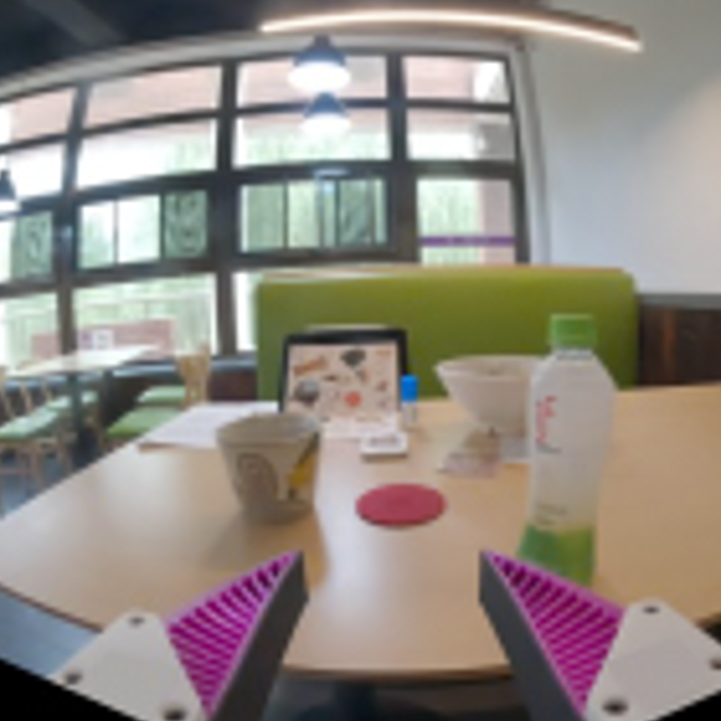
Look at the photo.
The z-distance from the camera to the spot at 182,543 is 0.37 meters.
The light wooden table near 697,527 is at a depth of 0.29 meters.
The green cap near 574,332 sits 0.26 meters from the camera.
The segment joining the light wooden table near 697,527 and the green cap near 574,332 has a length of 0.23 meters.
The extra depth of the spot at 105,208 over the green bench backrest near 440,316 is 1.44 meters.
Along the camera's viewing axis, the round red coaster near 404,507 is 0.42 meters out.
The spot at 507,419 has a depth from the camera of 0.60 meters.
